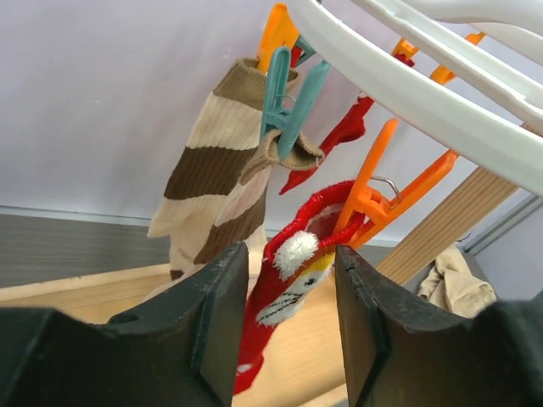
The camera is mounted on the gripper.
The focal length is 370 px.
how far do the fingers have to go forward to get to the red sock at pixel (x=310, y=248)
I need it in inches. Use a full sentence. Looking down the gripper's axis, the fingertips are behind the red sock at pixel (x=310, y=248) by 0.3 in.
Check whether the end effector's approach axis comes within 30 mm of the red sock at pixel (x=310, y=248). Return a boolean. True
